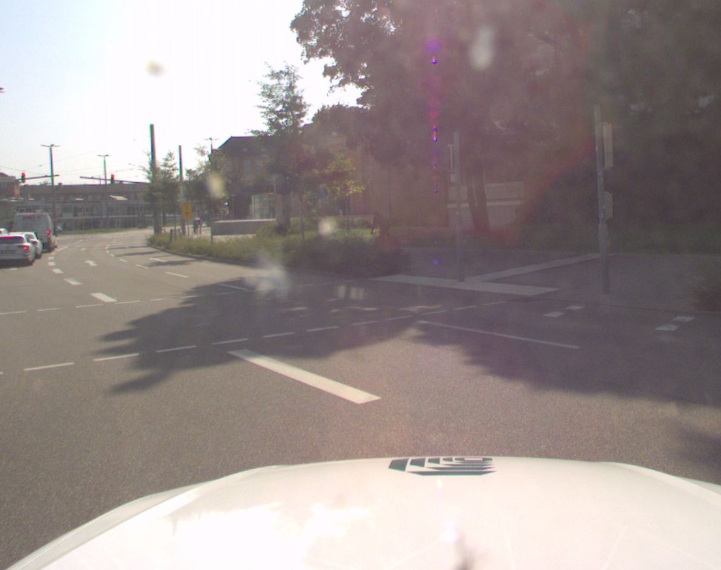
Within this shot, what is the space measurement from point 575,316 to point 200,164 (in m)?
26.2

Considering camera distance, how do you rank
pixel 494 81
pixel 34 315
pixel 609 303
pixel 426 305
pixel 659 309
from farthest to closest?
pixel 494 81, pixel 34 315, pixel 426 305, pixel 609 303, pixel 659 309

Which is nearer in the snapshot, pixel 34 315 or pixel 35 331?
pixel 35 331

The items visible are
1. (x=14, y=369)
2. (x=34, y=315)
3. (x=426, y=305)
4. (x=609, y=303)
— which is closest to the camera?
(x=14, y=369)

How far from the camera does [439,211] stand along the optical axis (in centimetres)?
4148

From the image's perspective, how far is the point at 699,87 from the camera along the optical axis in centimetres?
1820

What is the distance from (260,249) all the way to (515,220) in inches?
685

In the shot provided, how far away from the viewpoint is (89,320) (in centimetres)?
1153

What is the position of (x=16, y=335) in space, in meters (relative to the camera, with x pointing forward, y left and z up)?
(10.30, 5.07, -0.69)

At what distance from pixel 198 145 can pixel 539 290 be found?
23294 millimetres

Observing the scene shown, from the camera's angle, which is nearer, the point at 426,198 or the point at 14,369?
the point at 14,369

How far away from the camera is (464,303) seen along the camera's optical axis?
11399 millimetres

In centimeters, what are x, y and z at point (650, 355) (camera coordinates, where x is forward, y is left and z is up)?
(660, -313, -76)

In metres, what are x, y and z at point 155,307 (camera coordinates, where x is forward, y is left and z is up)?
(12.75, 3.83, -0.39)

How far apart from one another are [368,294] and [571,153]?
10162 millimetres

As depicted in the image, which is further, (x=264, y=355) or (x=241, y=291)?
(x=241, y=291)

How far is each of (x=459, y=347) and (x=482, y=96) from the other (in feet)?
47.1

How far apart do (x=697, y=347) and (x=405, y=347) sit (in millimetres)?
3364

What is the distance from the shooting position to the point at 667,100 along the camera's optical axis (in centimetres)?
1833

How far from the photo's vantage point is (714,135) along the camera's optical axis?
18.4 metres

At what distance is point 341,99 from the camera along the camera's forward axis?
2909 cm

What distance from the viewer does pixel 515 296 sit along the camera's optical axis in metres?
12.0

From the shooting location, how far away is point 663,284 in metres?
11.8
